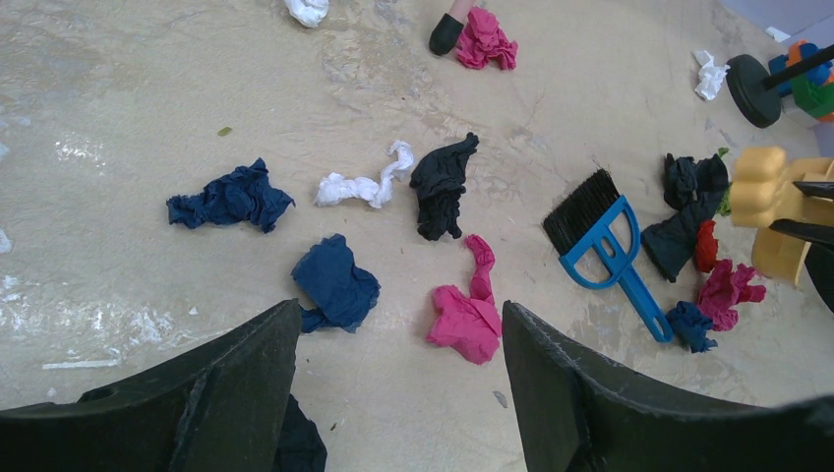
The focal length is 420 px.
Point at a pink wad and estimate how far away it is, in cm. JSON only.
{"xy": [467, 324], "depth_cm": 26.1}
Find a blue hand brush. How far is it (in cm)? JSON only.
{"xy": [577, 223], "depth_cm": 35.0}
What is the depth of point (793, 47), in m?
0.660
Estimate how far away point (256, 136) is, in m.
0.246
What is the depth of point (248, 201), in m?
0.217
